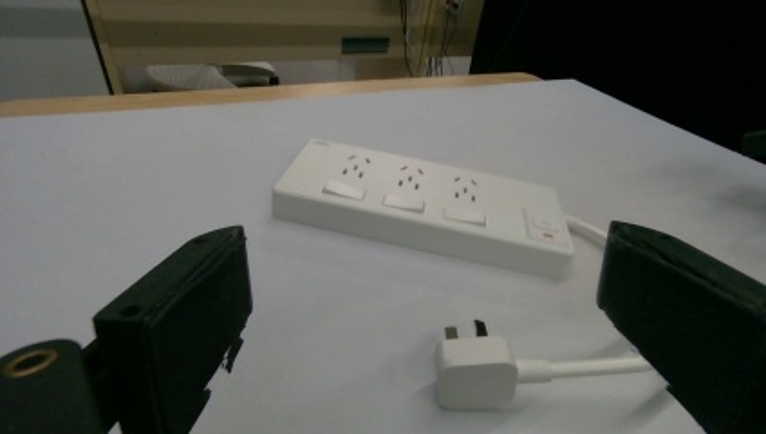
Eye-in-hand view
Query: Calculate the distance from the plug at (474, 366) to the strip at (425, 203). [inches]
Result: My estimate is 5.3 in.
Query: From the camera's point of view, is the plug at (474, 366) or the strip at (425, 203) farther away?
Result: The strip is further away.
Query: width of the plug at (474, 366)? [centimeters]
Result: The plug at (474, 366): about 3.5 cm.
